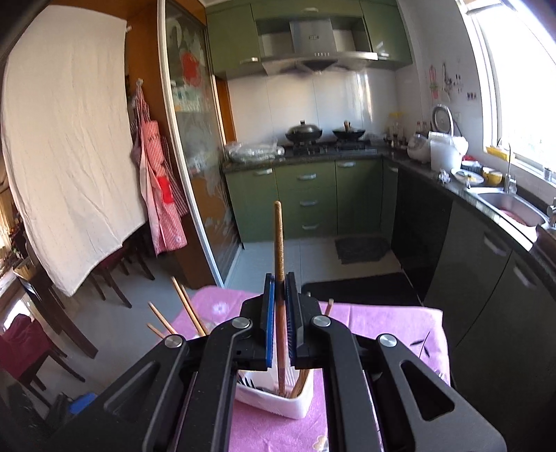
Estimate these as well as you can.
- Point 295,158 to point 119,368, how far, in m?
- Approximately 2.021 meters.
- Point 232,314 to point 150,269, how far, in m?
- Approximately 1.881 meters.
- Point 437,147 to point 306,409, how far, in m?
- Approximately 1.270 meters.
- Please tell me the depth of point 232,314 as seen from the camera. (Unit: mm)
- Approximately 451 millimeters.
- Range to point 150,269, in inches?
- Approximately 74.6 inches.
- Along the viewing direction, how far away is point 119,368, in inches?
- Approximately 35.9 inches.
